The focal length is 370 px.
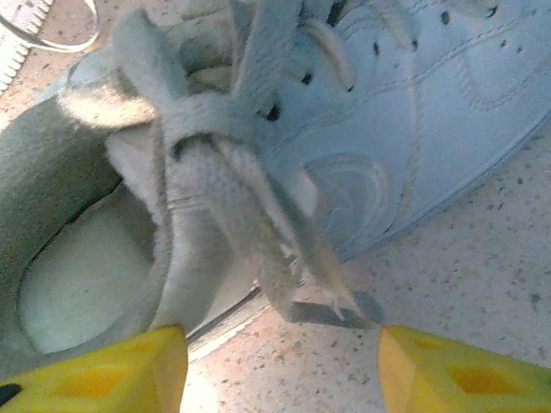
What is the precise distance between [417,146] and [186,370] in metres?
0.09

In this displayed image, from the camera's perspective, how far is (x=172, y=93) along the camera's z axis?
0.07 m

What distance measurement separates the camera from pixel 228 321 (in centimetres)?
10.6

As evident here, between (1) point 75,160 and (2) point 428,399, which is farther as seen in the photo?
(1) point 75,160

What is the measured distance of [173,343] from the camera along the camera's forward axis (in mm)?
84

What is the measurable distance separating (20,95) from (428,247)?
0.779 feet

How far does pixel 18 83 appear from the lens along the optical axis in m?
0.22

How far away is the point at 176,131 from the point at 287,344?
126 millimetres

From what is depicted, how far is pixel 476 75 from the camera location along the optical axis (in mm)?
118

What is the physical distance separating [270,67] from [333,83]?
1.08 inches

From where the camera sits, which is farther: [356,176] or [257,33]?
[356,176]

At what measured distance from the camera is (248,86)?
69 millimetres

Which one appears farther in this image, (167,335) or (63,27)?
(63,27)

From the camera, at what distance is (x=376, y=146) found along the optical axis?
0.11 meters

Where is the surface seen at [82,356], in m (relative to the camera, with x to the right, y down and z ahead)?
(-0.039, 0.030, 0.075)

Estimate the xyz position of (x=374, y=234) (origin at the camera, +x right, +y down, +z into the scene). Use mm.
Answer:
(33, 9, 126)

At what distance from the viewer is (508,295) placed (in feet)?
0.50
